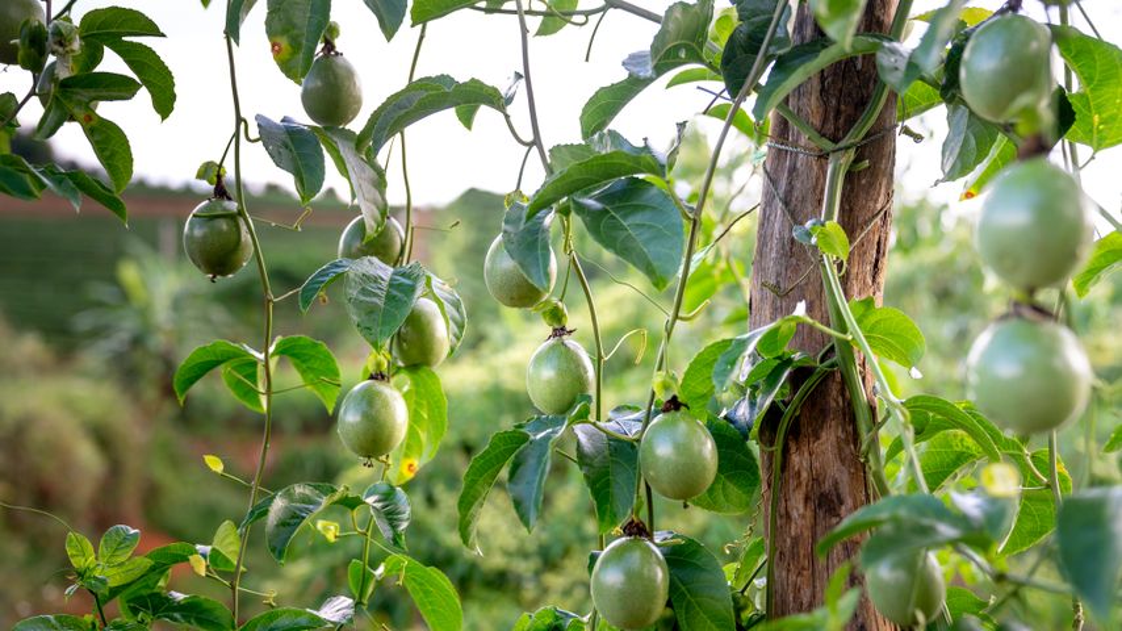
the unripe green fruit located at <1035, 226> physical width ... 0.061 m
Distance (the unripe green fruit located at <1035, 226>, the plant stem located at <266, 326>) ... 0.633 m
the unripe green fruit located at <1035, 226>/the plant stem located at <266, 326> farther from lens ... The plant stem
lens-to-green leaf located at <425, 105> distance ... 1.040 m
